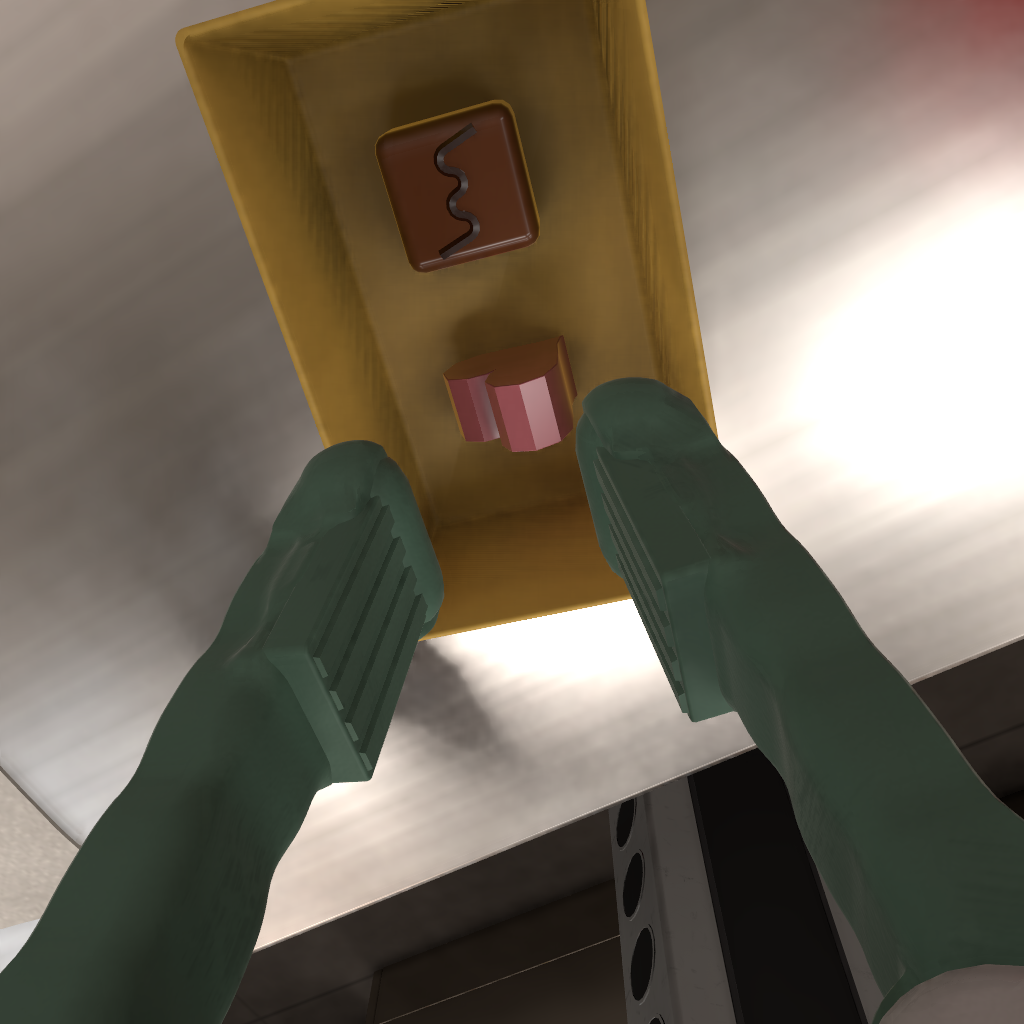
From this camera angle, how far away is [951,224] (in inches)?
7.53

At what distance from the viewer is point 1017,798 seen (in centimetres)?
141.7

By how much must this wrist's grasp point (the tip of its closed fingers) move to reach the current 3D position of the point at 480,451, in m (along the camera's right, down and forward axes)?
(-0.006, -0.012, 0.078)

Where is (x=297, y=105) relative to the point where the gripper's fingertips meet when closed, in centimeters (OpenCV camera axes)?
(-4.0, -7.6, 4.6)

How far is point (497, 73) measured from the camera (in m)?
0.179

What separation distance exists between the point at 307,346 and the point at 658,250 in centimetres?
6.5

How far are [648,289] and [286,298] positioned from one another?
72mm

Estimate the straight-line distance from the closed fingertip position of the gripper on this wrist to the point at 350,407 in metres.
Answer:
0.061

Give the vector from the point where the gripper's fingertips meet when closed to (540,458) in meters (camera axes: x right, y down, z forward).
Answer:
(0.007, -0.011, 0.079)

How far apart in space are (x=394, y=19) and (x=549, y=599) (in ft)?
0.365

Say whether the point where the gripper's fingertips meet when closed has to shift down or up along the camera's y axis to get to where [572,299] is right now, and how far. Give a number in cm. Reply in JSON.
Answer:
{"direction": "up", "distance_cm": 4.3}

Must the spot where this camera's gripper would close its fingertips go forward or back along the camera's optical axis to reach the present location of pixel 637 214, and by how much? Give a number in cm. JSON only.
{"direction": "forward", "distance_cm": 4.5}

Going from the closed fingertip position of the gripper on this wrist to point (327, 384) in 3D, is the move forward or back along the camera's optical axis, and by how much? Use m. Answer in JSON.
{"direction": "forward", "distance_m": 0.040}

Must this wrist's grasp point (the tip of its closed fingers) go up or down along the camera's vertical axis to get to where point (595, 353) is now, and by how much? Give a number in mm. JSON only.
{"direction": "up", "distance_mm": 33}

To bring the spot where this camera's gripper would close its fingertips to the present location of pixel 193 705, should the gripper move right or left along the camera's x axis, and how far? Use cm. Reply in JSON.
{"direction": "left", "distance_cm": 3.3}

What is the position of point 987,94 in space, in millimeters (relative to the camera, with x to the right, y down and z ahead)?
(90, -79, 180)

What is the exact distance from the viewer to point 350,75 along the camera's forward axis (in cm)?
18.0

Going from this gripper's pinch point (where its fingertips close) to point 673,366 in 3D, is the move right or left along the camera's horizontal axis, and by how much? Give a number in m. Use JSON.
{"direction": "right", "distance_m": 0.033}

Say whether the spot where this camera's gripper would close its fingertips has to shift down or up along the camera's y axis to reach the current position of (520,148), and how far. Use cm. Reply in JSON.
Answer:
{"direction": "up", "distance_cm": 6.5}

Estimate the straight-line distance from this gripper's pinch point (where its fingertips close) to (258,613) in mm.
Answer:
40
